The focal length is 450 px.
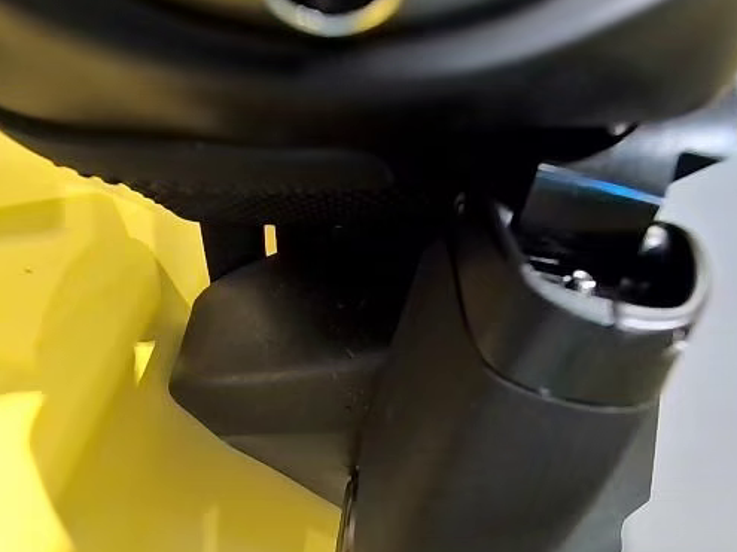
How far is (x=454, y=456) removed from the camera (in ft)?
0.207

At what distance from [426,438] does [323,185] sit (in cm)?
3.9

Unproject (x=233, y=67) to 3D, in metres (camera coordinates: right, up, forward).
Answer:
(-0.015, 0.022, 0.050)

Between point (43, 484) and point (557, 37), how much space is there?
0.144 meters

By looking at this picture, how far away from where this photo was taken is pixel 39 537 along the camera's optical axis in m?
0.106

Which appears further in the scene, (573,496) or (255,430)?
(255,430)

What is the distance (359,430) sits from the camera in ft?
0.293

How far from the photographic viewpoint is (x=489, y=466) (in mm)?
63

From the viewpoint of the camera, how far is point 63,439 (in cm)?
11.6

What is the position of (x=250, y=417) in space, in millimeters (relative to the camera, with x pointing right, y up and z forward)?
(-27, -32, 100)

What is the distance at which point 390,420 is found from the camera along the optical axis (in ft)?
0.246

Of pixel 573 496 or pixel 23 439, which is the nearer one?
pixel 573 496

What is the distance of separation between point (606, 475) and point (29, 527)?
0.131 meters

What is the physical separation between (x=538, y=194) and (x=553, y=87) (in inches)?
0.44

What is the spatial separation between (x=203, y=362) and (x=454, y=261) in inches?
2.85

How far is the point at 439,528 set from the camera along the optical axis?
0.070 meters

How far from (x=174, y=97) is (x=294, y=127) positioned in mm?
13

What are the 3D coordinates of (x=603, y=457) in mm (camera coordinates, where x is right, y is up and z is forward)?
(32, -25, 62)

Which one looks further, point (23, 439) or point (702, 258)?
point (23, 439)

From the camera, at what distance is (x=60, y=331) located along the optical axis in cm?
12.3

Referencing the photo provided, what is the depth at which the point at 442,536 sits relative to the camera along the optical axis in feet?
0.232
